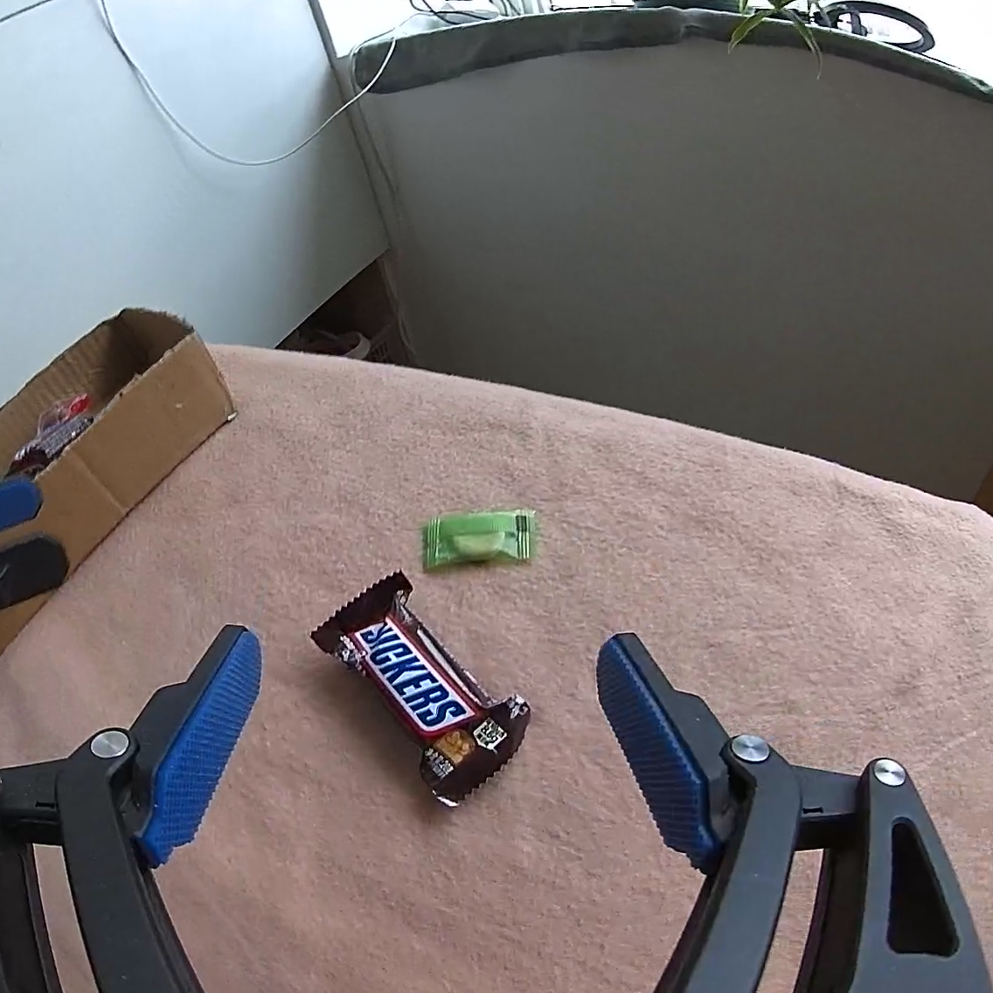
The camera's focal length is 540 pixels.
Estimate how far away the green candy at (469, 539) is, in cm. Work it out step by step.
Actual size ≈ 4.7 cm
Opposite edges: (422, 544), (536, 533)
Size in the image = √((536 − 422)² + (544 − 533)²) = 115 px
Distance from the camera = focal length × actual size / size in the image = 540 × 4.7 / 115 = 22.1 cm
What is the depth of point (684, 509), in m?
0.20
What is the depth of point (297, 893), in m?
0.14
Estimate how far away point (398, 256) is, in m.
0.78
